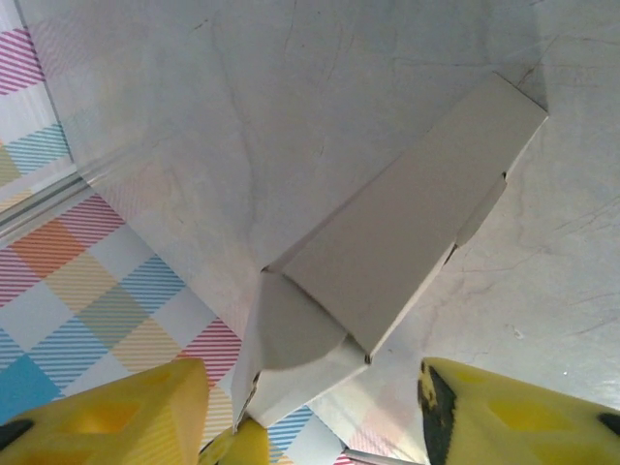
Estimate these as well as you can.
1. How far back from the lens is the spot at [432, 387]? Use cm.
8.4 cm.
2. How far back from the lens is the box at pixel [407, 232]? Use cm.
10.2 cm.
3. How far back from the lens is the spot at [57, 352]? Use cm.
63.1 cm.
